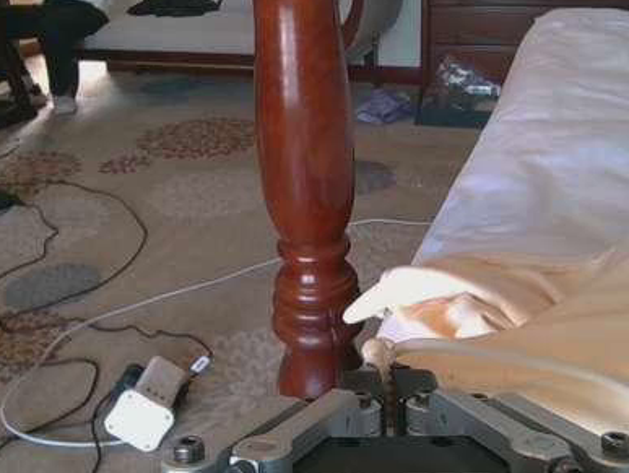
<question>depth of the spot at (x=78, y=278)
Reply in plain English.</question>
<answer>Along the camera's viewing axis, the spot at (x=78, y=278) is 1.748 meters out.</answer>
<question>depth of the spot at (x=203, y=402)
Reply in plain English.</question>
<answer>Along the camera's viewing axis, the spot at (x=203, y=402) is 1.270 meters out.</answer>
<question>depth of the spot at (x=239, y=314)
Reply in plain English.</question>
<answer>Along the camera's viewing axis, the spot at (x=239, y=314) is 1.555 meters out.</answer>
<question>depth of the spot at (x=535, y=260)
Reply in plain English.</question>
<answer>Along the camera's viewing axis, the spot at (x=535, y=260) is 0.421 meters out.</answer>
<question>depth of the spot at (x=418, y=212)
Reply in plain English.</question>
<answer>Along the camera's viewing axis, the spot at (x=418, y=212) is 2.051 meters out.</answer>
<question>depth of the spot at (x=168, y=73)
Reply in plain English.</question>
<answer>Along the camera's viewing axis, the spot at (x=168, y=73) is 3.874 meters out.</answer>
